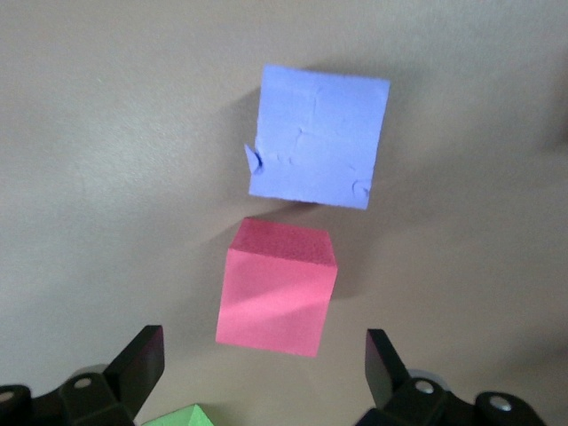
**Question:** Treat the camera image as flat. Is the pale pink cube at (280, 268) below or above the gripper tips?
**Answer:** above

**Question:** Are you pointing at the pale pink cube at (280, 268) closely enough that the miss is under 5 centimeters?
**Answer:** yes

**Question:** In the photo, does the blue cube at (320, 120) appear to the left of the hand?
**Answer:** no

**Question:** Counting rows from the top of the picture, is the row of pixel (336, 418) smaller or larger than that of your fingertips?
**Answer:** larger

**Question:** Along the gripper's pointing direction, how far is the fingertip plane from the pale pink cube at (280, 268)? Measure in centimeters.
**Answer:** 2.2 centimeters

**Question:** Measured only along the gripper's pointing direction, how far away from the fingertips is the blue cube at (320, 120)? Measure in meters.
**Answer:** 0.007 meters

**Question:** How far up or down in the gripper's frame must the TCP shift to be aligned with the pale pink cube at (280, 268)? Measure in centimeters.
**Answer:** up 3.3 centimeters

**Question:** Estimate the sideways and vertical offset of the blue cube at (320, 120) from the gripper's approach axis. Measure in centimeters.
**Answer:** right 2.6 centimeters / up 10.7 centimeters

